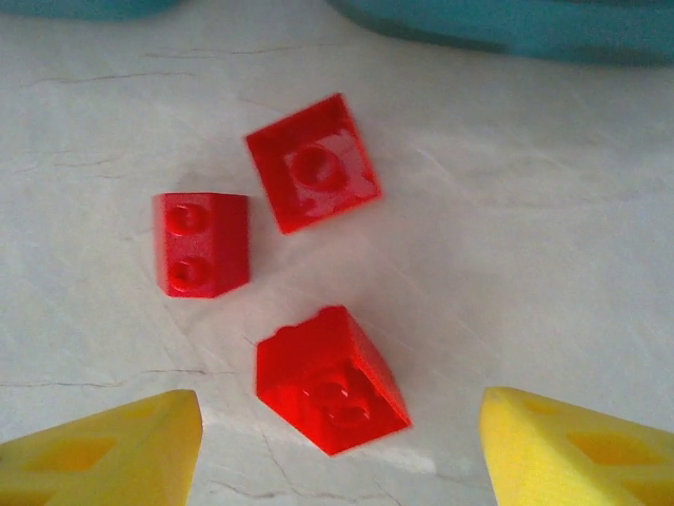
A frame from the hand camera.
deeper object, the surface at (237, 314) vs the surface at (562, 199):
The surface at (237, 314).
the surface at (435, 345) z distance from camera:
5.5 inches.
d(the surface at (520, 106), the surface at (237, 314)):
4.7 inches.
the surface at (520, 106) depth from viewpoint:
5.1 inches.
